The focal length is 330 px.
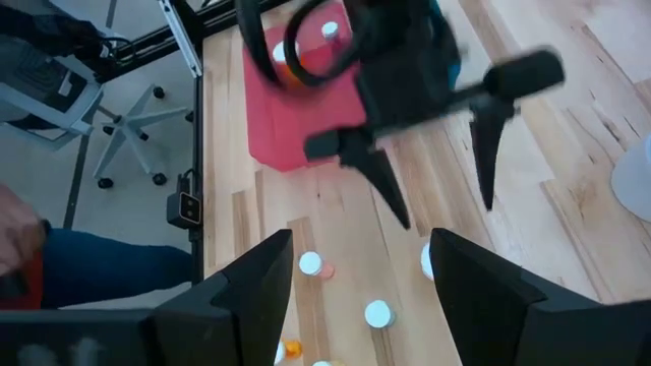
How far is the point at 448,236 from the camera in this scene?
0.316 feet

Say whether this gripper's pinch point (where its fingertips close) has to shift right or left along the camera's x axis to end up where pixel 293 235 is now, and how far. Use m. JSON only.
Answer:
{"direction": "left", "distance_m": 0.058}

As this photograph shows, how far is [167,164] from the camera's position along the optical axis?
181.8 cm

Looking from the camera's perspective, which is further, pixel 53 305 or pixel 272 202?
pixel 53 305

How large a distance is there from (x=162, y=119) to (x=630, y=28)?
2.02 metres

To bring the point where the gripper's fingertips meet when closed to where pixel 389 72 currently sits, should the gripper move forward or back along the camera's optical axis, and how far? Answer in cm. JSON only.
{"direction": "forward", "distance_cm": 12.0}

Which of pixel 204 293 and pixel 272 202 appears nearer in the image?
pixel 204 293

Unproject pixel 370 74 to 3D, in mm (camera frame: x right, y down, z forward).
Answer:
(31, -79, 232)

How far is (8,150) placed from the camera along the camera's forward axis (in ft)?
7.86

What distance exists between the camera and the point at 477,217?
40.7cm

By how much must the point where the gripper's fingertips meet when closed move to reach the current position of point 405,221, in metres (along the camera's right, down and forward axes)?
(0.057, 0.011, 0.172)

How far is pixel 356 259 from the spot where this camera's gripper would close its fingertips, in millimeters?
335

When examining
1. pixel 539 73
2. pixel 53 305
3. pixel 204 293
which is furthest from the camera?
pixel 53 305

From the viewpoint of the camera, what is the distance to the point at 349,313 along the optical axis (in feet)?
1.34

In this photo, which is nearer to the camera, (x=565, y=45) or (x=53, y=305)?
(x=565, y=45)

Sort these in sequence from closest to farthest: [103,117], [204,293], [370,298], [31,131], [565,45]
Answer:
[204,293] < [370,298] < [565,45] < [31,131] < [103,117]

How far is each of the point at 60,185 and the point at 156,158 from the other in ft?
2.41

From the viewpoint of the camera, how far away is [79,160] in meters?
2.08

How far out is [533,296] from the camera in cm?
6.2

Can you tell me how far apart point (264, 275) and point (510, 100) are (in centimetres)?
22.1

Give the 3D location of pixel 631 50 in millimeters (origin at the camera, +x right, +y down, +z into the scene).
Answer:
(400, -179, 429)

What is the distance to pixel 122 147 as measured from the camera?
78.59 inches

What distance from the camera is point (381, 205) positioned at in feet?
1.48

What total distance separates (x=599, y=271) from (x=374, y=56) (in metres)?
0.34

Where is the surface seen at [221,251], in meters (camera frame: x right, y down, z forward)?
(-0.161, 0.100, 0.504)

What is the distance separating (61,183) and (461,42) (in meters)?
2.44

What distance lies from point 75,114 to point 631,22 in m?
1.76
